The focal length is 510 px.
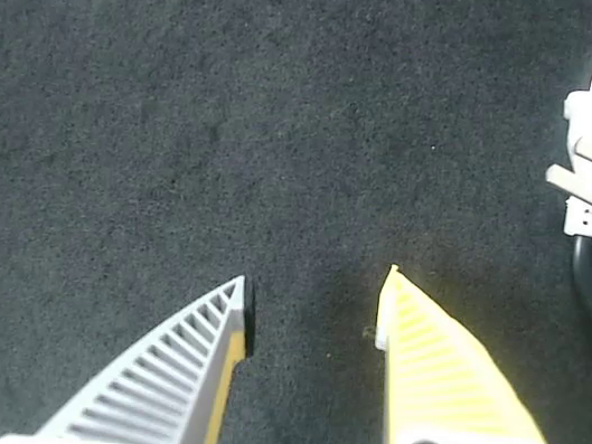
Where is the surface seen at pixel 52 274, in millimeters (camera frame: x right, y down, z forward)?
(-81, 17, 167)

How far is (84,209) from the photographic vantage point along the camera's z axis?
0.17m

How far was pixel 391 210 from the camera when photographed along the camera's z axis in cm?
15.6

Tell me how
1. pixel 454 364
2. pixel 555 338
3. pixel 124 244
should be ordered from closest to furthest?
pixel 454 364
pixel 555 338
pixel 124 244

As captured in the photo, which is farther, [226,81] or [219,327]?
[226,81]

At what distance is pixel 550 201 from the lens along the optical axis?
151mm

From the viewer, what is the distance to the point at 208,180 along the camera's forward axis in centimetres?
16.5

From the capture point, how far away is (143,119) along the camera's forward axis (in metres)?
0.17

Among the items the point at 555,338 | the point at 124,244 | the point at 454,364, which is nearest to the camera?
the point at 454,364

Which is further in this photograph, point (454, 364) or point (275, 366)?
point (275, 366)

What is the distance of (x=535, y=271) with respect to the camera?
148 millimetres

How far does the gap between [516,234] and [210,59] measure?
0.11m

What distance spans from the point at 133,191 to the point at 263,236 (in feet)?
0.15

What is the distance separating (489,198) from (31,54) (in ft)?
0.54

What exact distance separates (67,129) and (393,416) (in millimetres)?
146

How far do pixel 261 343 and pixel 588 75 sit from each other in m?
0.13

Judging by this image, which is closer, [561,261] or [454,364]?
[454,364]

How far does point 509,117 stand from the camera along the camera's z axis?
0.16 metres

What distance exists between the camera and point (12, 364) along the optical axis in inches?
6.44

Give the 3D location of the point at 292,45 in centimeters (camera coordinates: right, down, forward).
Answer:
(-0.1, -5.9, 16.9)

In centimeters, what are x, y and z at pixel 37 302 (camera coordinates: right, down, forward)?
(-8.5, 2.7, 16.6)

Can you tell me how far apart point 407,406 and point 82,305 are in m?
0.12

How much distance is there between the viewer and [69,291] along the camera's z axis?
0.17 m
